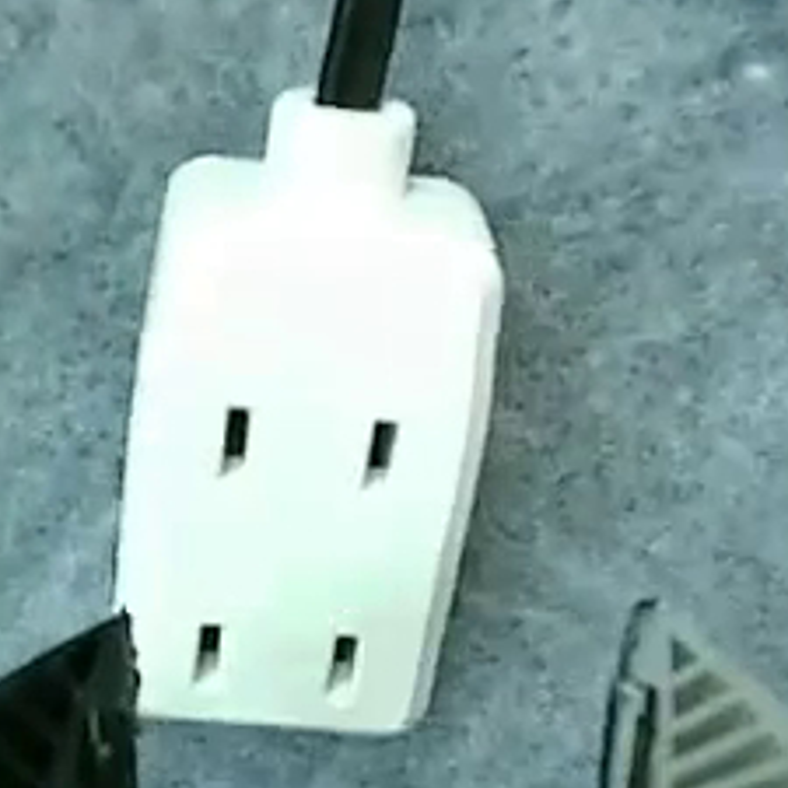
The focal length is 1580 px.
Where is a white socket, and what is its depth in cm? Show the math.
Position in the image: (313, 429)
Endpoints: (271, 722), (347, 114)
Span in pixels = sqrt((347 - 271)^2 + (722 - 114)^2) = 613 px
Real span: about 5.4 cm
Distance from the camera = focal length * real span / span in pixels = 1580 * 5.4 / 613 = 13.9 cm
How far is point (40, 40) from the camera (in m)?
0.148
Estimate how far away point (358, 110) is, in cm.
12.6
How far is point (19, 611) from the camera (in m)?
0.164
